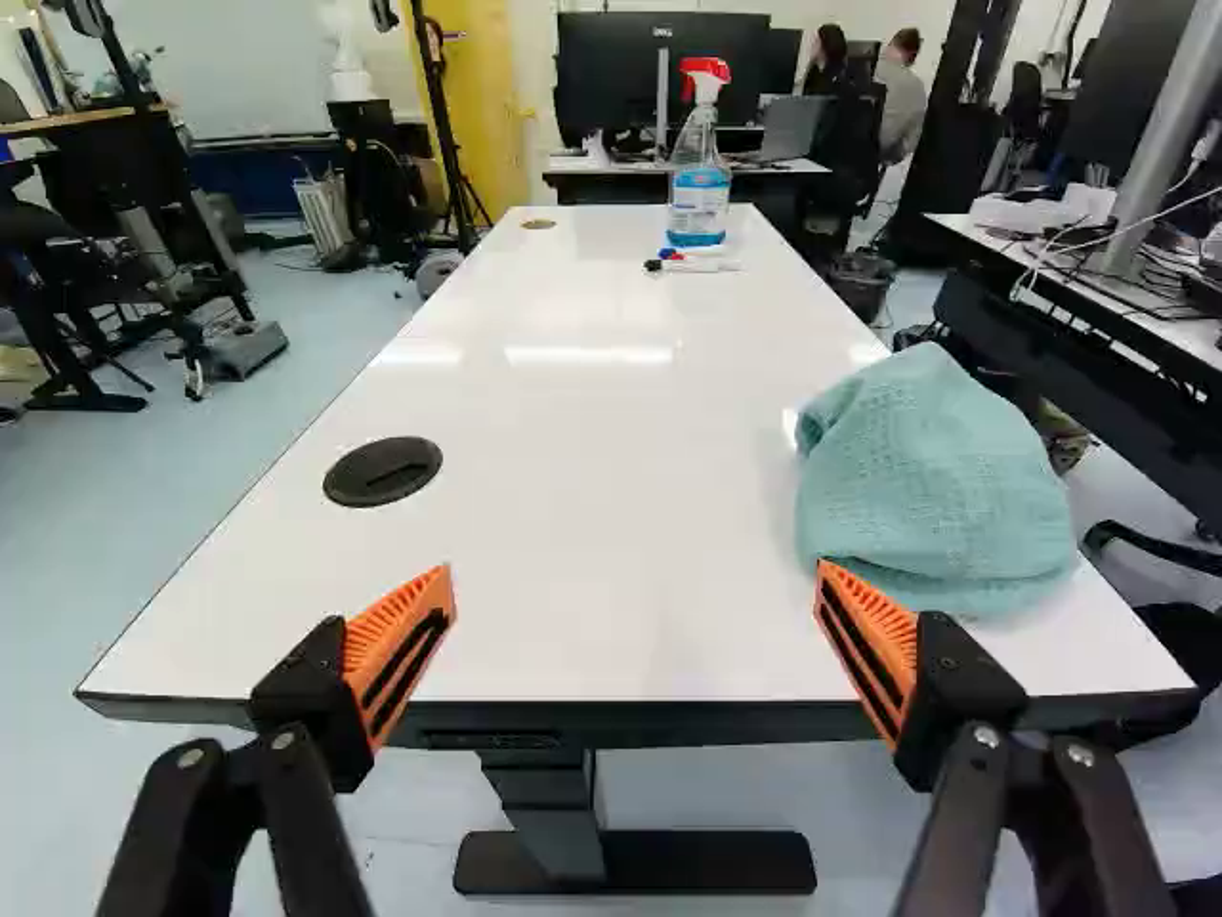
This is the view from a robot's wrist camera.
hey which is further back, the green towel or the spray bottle The spray bottle is the farther one.
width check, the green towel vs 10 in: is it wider nope
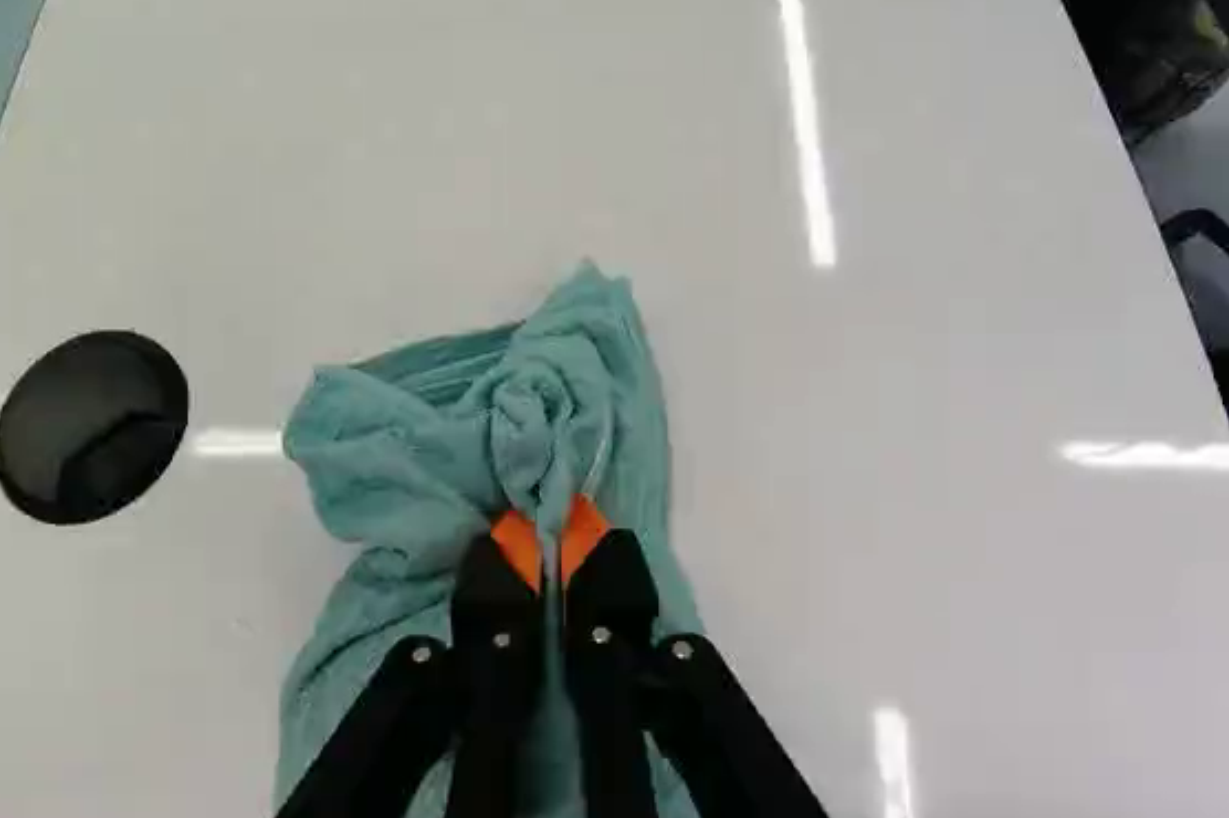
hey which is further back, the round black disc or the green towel The round black disc is the farther one.
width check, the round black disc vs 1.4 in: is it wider yep
